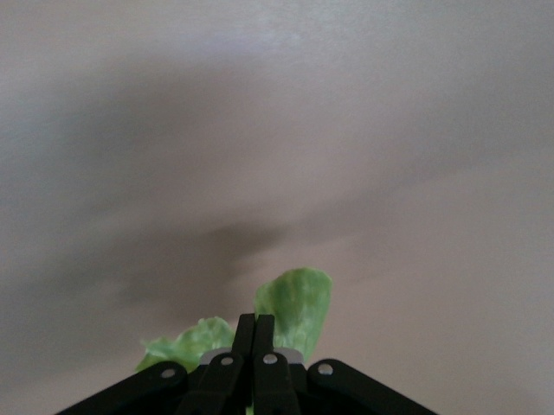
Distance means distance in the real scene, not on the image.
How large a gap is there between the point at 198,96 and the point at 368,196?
6.00 inches

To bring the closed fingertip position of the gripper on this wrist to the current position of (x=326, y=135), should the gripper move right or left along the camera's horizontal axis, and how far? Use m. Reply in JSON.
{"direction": "right", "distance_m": 0.046}

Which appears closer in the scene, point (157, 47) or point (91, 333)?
point (157, 47)

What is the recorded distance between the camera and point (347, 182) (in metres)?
0.269

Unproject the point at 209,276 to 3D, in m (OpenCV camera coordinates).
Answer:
(-0.060, 0.059, 0.291)

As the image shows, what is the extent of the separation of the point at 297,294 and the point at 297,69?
152 millimetres

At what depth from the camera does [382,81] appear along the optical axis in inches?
9.39

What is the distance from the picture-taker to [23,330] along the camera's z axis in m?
0.293

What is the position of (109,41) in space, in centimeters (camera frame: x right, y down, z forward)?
(-10.7, -10.6, 20.9)

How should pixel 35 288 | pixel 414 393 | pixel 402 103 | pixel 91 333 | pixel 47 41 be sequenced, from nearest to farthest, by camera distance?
1. pixel 47 41
2. pixel 402 103
3. pixel 35 288
4. pixel 91 333
5. pixel 414 393

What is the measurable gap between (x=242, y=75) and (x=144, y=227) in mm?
139

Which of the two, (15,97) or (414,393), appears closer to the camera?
(15,97)

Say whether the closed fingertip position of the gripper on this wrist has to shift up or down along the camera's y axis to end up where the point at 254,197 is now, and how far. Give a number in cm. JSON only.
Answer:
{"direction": "up", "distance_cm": 6.9}

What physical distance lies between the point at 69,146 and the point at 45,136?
0.052ft

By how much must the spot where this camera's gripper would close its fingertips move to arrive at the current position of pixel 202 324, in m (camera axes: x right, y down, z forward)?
(-0.032, 0.004, 0.020)

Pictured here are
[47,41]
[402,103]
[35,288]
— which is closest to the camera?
[47,41]

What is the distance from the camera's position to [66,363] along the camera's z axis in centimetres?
31.4

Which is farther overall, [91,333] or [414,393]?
[414,393]

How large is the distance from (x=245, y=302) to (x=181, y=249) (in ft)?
0.257

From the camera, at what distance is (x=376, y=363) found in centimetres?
36.4

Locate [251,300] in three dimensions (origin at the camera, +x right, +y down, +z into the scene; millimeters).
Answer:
(-25, 84, 308)

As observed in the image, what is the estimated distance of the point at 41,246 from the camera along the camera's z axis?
0.858ft

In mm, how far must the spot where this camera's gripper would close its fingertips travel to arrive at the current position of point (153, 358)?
55

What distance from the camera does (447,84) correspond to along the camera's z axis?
9.63 inches

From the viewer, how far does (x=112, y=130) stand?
23.1 cm

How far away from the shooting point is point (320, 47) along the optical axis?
22.4 cm

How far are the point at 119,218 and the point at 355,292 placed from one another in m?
0.217
